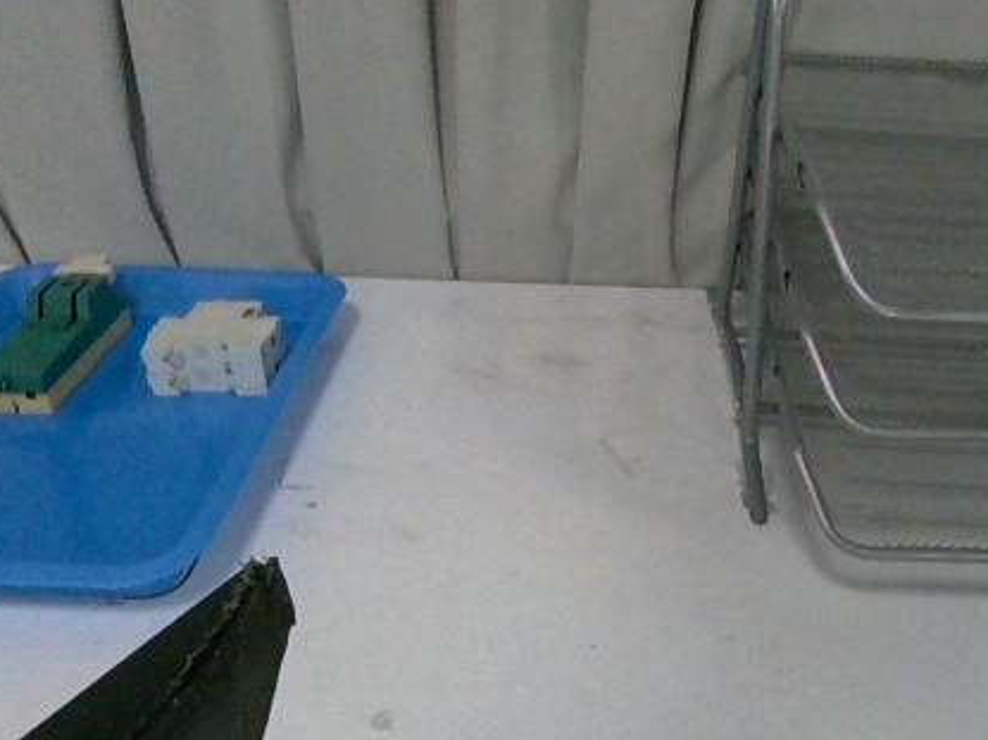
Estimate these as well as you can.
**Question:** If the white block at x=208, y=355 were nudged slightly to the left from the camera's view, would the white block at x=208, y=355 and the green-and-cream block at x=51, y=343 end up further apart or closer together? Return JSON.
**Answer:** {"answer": "closer together"}

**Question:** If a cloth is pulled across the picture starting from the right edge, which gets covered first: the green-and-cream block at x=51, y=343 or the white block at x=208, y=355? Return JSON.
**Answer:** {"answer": "the white block"}

